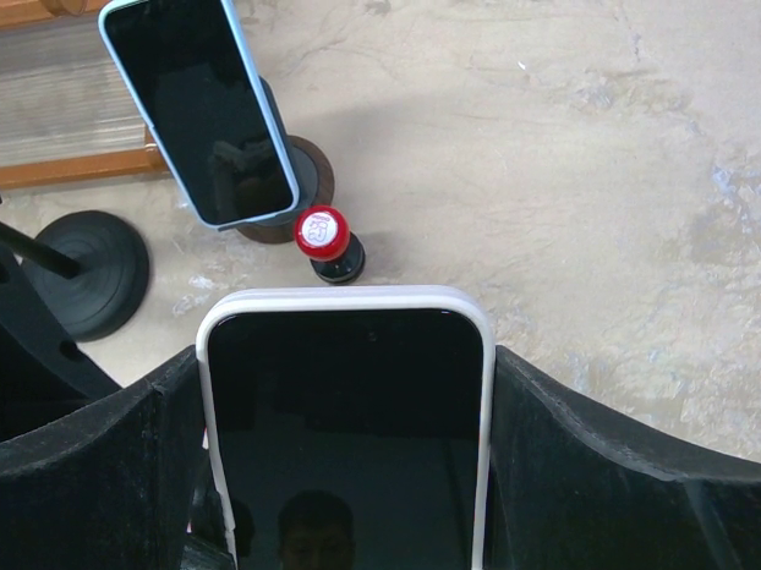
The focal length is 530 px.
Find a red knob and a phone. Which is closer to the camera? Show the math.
Red knob: pixel (319, 231), depth: about 34.2 cm
Phone: pixel (176, 43), depth: about 29.9 cm
Depths: 29.9 < 34.2
Closer to the camera: phone
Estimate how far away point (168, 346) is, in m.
0.423
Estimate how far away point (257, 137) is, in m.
0.336
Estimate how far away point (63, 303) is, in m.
0.425
